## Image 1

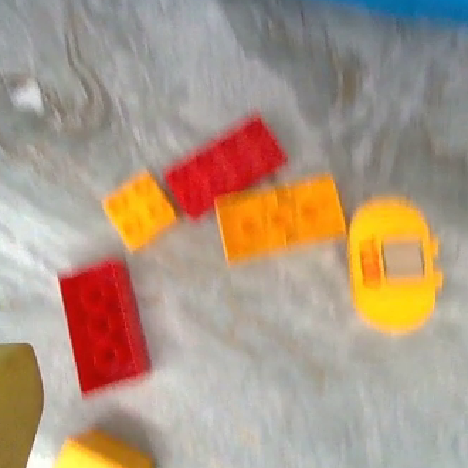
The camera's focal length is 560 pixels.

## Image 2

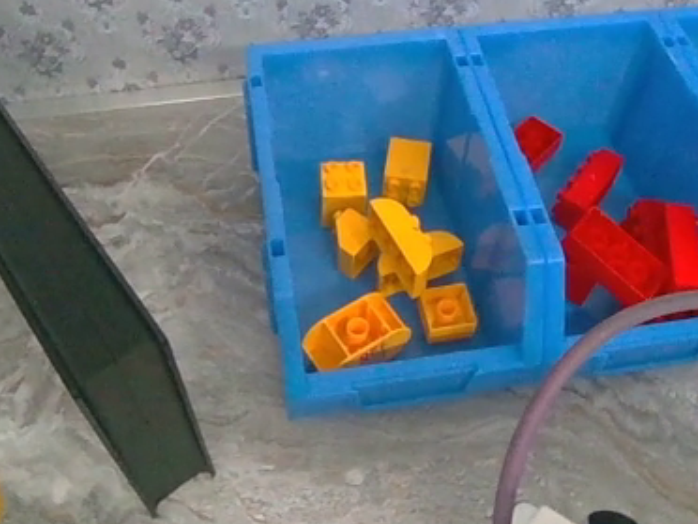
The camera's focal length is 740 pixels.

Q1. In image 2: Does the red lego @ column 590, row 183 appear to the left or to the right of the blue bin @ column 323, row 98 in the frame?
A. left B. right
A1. B

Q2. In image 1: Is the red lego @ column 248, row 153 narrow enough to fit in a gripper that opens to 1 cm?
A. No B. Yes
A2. A

